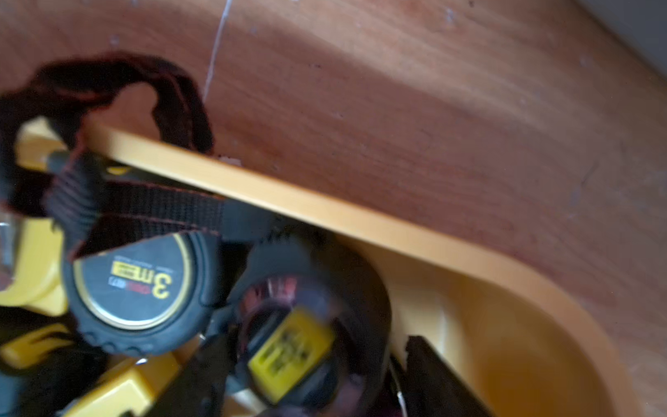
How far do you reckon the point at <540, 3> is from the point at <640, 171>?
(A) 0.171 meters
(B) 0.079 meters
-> (B) 0.079 meters
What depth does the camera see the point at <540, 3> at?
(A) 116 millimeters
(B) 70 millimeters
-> (A) 116 millimeters
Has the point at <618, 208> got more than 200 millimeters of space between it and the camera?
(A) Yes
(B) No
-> (B) No
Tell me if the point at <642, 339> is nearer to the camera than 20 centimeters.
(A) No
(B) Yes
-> (B) Yes
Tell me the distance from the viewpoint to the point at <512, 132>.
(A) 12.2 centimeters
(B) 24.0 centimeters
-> (A) 12.2 centimeters
